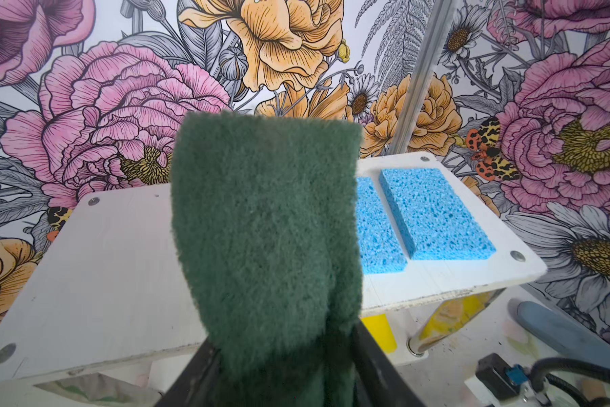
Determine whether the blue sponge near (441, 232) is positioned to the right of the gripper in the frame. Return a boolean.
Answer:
True
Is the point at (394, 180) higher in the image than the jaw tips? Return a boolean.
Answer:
True
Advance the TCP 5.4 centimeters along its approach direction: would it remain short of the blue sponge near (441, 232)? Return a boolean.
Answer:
True
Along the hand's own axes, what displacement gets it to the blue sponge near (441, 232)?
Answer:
15.7 centimeters to the right; 4.7 centimeters down; 12.9 centimeters forward
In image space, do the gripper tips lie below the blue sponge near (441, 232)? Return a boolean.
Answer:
True
